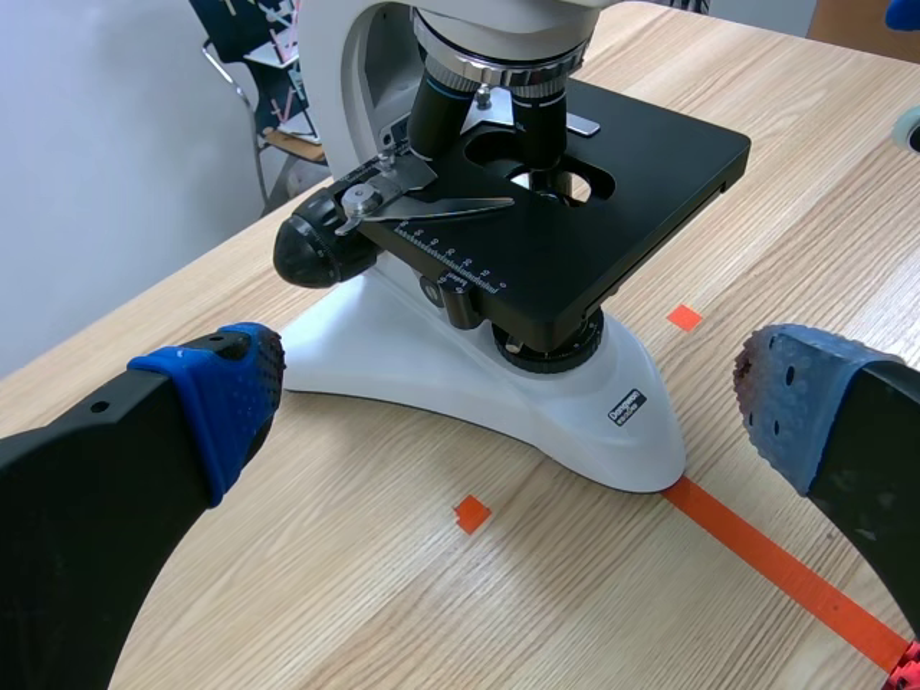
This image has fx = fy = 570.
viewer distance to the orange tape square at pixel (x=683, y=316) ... 42.0 cm
